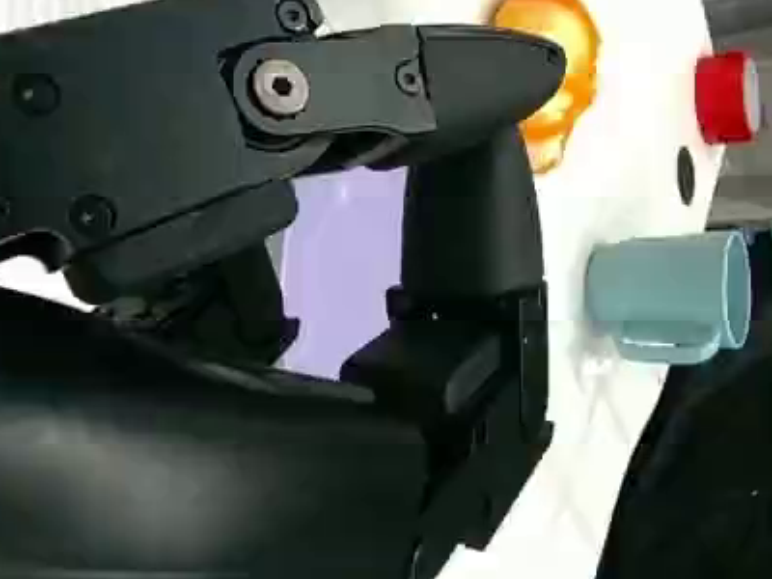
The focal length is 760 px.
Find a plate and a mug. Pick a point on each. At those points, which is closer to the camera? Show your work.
Plate: pixel (340, 249), depth ≈ 30.7 cm
Mug: pixel (666, 294), depth ≈ 48.1 cm
Comparison: 30.7 < 48.1
Closer to the camera: plate
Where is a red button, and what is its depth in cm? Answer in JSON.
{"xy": [724, 93], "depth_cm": 76.0}
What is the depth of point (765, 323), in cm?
108.1
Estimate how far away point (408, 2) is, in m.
0.353
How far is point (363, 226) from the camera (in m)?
0.319
